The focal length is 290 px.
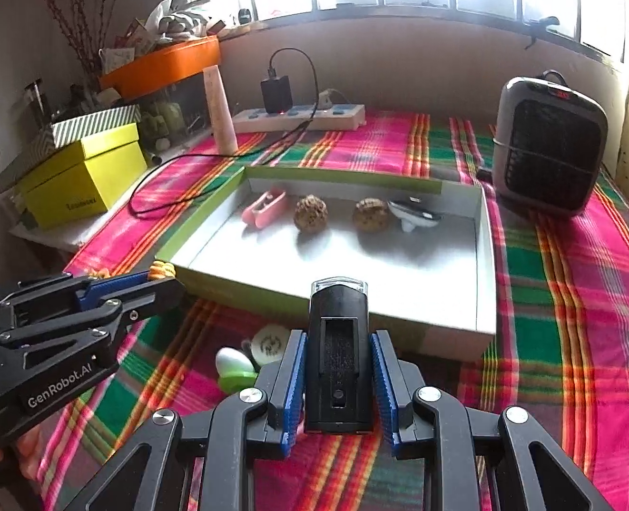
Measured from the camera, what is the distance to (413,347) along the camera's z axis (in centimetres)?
15.7

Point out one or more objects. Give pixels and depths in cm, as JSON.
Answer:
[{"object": "heater", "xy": [550, 146], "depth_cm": 19.0}]

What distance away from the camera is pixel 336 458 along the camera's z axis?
0.126 metres

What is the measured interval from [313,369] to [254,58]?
26.46 inches

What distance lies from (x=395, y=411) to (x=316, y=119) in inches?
17.88

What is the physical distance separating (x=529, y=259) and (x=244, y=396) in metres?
0.239

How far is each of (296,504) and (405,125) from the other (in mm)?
499

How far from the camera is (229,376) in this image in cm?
13.9

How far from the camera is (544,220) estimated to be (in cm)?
22.8

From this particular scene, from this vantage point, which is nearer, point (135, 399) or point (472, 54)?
point (135, 399)

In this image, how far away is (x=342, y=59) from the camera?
19.67 inches

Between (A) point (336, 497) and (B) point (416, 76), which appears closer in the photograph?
(A) point (336, 497)

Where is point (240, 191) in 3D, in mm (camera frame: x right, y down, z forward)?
(-80, -69, 301)

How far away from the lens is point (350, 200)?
11.01 inches

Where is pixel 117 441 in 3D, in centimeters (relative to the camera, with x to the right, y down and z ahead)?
(-14.0, 12.6, 13.8)

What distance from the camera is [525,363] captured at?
0.458 feet

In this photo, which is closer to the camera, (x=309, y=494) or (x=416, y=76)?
(x=309, y=494)

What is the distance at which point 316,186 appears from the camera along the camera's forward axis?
0.284 metres
